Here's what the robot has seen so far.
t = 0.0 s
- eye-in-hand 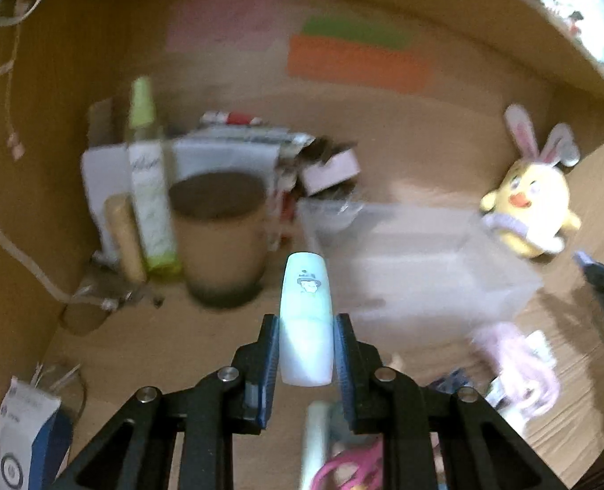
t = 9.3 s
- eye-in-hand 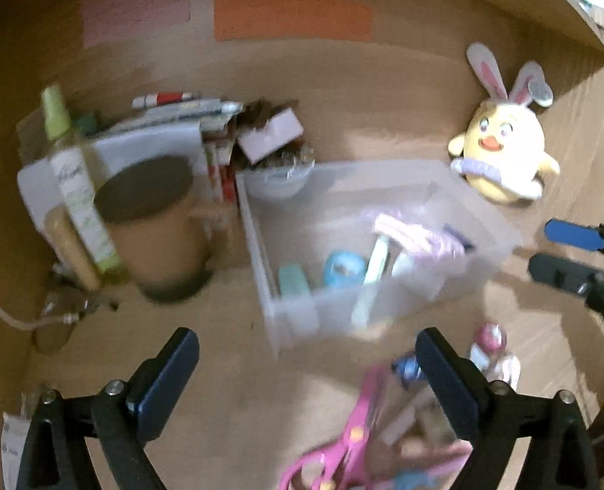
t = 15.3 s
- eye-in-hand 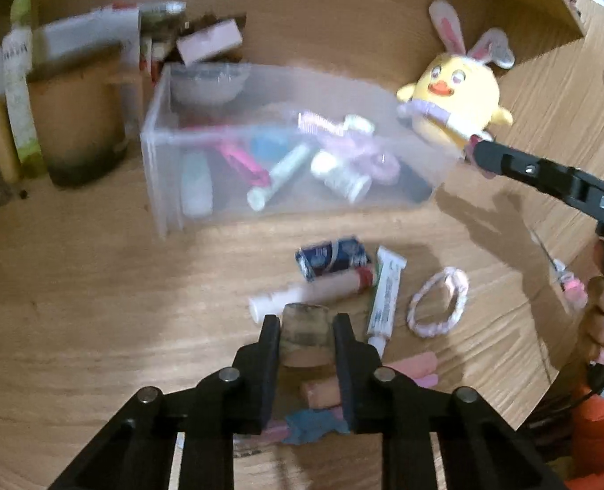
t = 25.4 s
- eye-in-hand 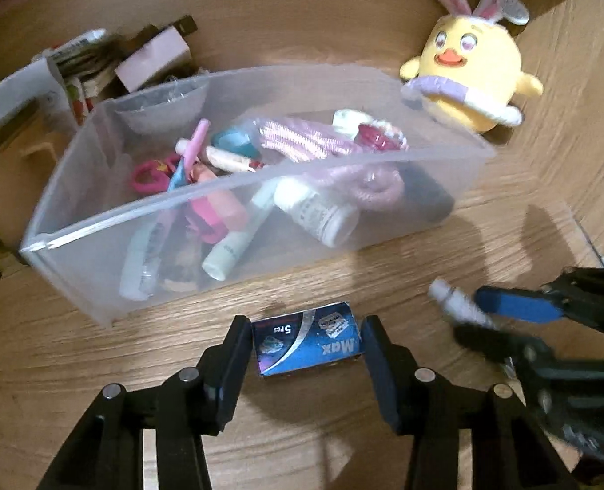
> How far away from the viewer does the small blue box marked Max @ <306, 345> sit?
The small blue box marked Max @ <306, 345> sits 11.5cm from the camera.
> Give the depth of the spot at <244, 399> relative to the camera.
The camera sees the spot at <244, 399> at a depth of 11.4cm.
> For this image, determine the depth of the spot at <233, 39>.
From the lens, the spot at <233, 39> is about 25.5cm away.
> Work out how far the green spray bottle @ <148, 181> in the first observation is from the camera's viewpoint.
The green spray bottle @ <148, 181> in the first observation lies at roughly 21.6cm from the camera.
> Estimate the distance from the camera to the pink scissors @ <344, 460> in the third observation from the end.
Seen from the camera, the pink scissors @ <344, 460> in the third observation from the end lies at a depth of 13.7cm.
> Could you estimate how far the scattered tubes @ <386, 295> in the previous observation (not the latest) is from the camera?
Along the camera's viewing axis, the scattered tubes @ <386, 295> in the previous observation (not the latest) is 16.7cm out.
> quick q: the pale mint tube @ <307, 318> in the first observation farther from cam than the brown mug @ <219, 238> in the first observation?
no
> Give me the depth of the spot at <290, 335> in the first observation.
The spot at <290, 335> in the first observation is at a depth of 10.7cm.
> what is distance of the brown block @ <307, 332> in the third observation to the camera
The distance between the lens and the brown block @ <307, 332> in the third observation is 11.5cm.
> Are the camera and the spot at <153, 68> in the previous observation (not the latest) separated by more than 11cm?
yes
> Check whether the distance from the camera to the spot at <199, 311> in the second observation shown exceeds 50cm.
no
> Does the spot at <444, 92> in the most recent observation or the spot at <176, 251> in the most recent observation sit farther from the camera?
Of the spot at <444, 92> in the most recent observation and the spot at <176, 251> in the most recent observation, the one farther from the camera is the spot at <444, 92> in the most recent observation.
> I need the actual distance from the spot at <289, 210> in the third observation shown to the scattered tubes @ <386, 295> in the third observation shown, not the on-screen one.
The estimated distance from the scattered tubes @ <386, 295> in the third observation shown to the spot at <289, 210> in the third observation shown is 9.5cm.
